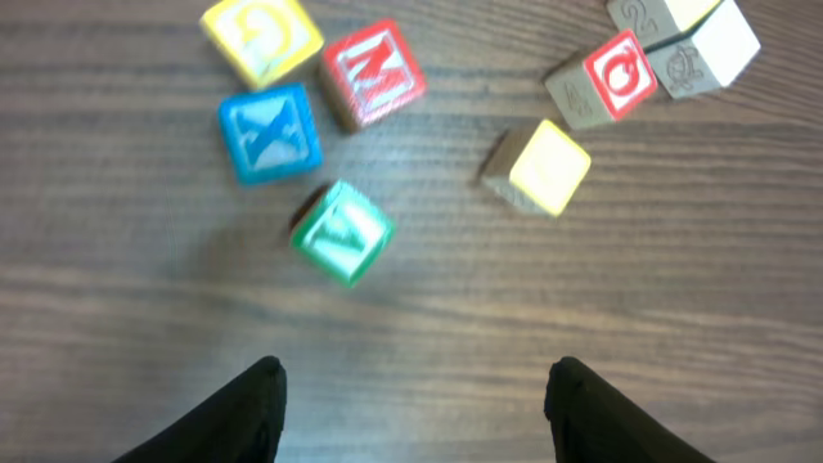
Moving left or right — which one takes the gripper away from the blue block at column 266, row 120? right
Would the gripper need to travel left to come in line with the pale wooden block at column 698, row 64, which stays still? no
